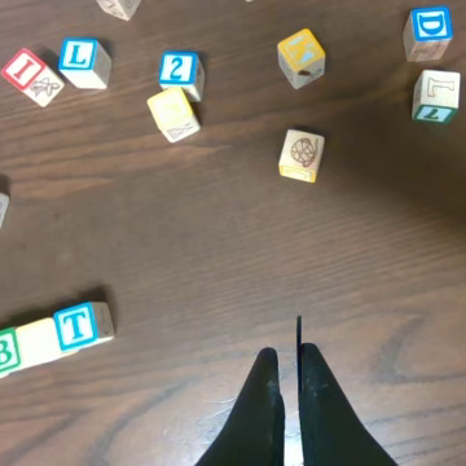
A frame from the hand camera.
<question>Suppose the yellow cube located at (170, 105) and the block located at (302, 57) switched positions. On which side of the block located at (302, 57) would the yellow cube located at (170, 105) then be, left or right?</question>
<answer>right</answer>
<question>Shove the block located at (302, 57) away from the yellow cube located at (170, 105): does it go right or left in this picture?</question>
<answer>right</answer>
